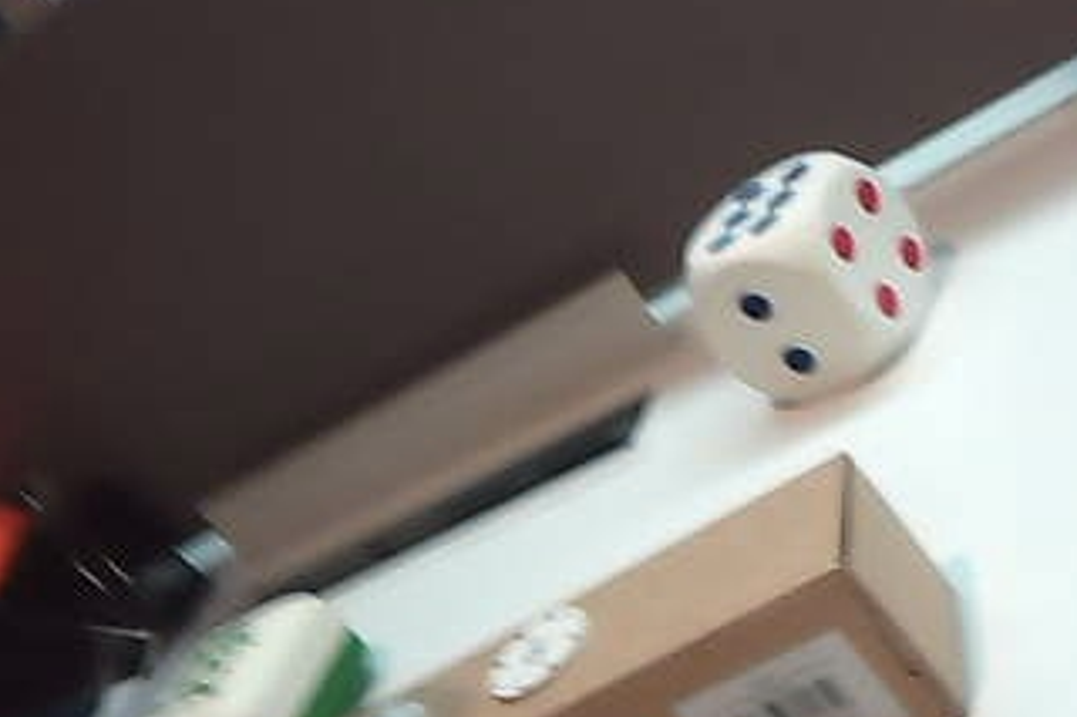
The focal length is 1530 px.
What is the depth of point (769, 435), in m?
0.691
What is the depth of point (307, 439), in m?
1.000
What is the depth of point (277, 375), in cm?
97.1
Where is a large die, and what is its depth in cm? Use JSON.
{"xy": [802, 281], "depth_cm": 64.4}
